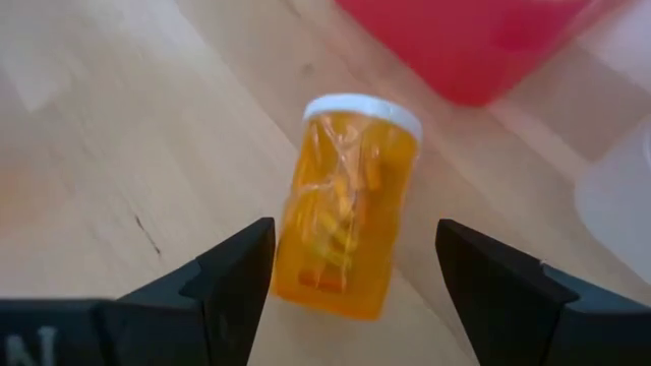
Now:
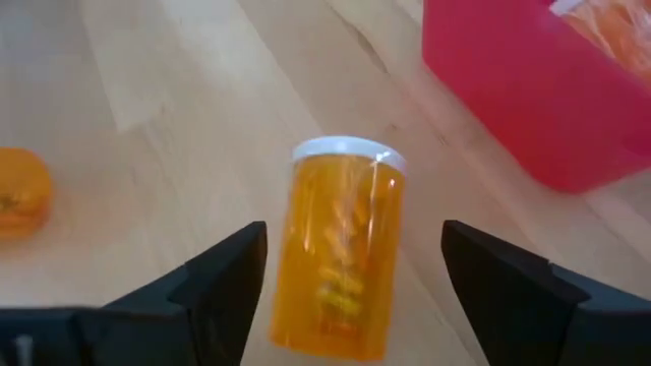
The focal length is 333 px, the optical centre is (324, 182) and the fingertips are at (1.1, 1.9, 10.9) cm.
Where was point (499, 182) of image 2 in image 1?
[413, 106]
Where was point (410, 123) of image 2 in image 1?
[324, 61]
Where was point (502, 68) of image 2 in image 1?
out of view
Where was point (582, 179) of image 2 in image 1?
[484, 89]
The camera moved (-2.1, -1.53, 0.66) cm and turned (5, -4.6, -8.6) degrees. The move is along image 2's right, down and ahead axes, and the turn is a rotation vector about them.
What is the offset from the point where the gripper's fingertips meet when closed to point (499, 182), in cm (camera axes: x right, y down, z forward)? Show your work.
In image 1: (413, 106)
Lens distortion: small
Without the rotation = (413, 106) rotated by (-5, 4.6, 8.6) degrees = (449, 151)
Shift in x = 449 - 499 = -50 px
Pixels from centre = 449 - 324 = 125 px
Depth = (focal length * move right - pixels from centre * move ahead) / shift = (333 * (-2.1) - 125 * 0.66) / (-50) = (-699.3 - 82.5) / (-50) = -781.8 / (-50) = 15.6 cm
Right of the camera = (x - centre x) * depth / focal length = (499 - 324) * 15.6 / 333 = 8.2 cm
Down from the camera = (y - centre y) * depth / focal length = (182 - 182) * 15.6 / 333 = 0.0 cm
Offset = (right, down, depth) - fingertips = (8.2, 0.0, 15.6) - (1.1, 1.9, 10.9) = (7.1, -1.9, 4.7) cm
Between the fingers? no
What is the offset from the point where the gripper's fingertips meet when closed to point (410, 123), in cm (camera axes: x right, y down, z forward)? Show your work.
In image 1: (324, 61)
Lens distortion: small
Without the rotation = (324, 61) rotated by (-5, 4.6, 8.6) degrees = (366, 96)
Shift in x = 366 - 410 = -44 px
Pixels from centre = 366 - 324 = 42 px
Depth = (focal length * move right - pixels from centre * move ahead) / shift = (333 * (-2.1) - 42 * 0.66) / (-44) = (-699.3 - 27.72) / (-44) = -727.02 / (-44) = 16.5 cm
Right of the camera = (x - centre x) * depth / focal length = (410 - 324) * 16.5 / 333 = 4.3 cm
Down from the camera = (y - centre y) * depth / focal length = (123 - 182) * 16.5 / 333 = -2.9 cm
Offset = (right, down, depth) - fingertips = (4.3, -2.9, 16.5) - (1.1, 1.9, 10.9) = (3.2, -4.8, 5.6) cm
Between the fingers? no
